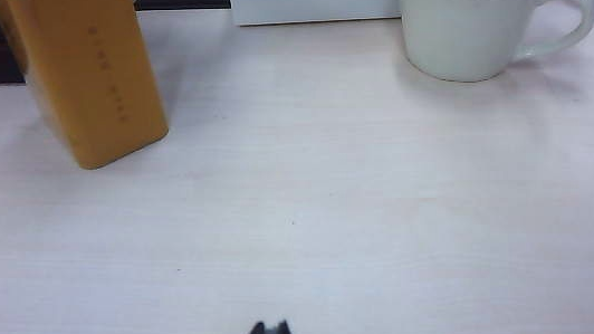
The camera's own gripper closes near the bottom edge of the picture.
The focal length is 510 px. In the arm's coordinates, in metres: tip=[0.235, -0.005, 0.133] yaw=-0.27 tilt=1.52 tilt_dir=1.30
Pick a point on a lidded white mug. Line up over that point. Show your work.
Lidded white mug: pixel (479, 6)
Going straight down, the gripper lands: below the picture
Gap right in the picture: about 0.104 m
Gap up in the picture: about 0.254 m
Picture right, in the arm's axes = (cos(yaw), sin(yaw)) = (cos(-0.27), sin(-0.27)) = (0.964, -0.267)
Picture up, in the arm's axes = (-sin(yaw), cos(yaw)) = (0.267, 0.964)
Move = gap right * picture right + gap up * picture up = 0.104 * (0.964, -0.267) + 0.254 * (0.267, 0.964) = (0.168, 0.217) m
Goal = tip + move = (0.235, -0.005) + (0.168, 0.217) = (0.403, 0.212) m
Distance to move = sqrt(0.168^2 + 0.217^2) = 0.274 m
Lined up to begin with (within 0.02 m)? 0.274 >= 0.02, so no
